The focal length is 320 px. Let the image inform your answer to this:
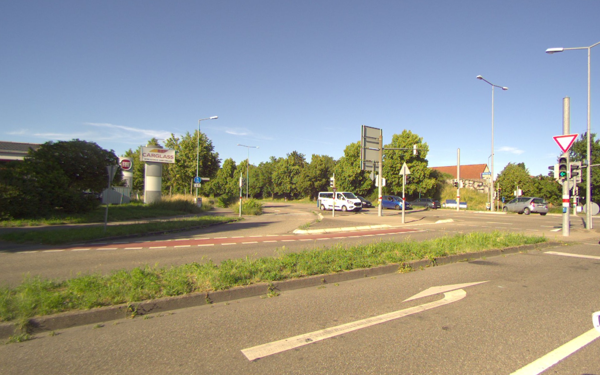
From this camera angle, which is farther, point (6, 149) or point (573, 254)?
point (6, 149)

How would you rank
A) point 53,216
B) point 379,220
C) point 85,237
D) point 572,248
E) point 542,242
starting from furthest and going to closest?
1. point 379,220
2. point 53,216
3. point 85,237
4. point 542,242
5. point 572,248

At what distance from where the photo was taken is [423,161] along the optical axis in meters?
52.4

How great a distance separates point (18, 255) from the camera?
823cm

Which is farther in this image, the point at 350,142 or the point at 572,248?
the point at 350,142

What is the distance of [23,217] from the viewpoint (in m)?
15.3

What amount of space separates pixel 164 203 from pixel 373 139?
18.0m

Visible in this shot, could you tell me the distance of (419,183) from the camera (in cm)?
5238

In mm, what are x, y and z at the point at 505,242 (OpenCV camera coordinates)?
(6103, 1557, 9297)

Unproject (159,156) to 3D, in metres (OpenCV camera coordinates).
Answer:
(-14.69, -3.13, 33.12)

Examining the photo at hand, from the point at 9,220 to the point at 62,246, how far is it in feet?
25.7

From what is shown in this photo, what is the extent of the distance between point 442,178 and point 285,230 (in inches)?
2070

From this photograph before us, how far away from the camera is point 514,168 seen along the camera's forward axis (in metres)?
50.4

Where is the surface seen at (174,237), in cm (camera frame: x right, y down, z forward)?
(-484, 184, 1218)

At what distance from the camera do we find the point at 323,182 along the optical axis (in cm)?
7290

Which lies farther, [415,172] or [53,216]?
[415,172]

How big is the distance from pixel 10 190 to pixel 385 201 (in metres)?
31.2

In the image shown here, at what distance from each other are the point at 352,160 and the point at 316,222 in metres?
48.5

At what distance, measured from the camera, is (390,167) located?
5268 centimetres

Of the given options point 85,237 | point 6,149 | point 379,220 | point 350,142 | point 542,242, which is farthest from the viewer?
point 350,142

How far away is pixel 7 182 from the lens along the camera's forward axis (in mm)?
15395

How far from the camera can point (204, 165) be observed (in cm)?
3501

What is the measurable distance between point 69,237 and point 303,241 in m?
8.46
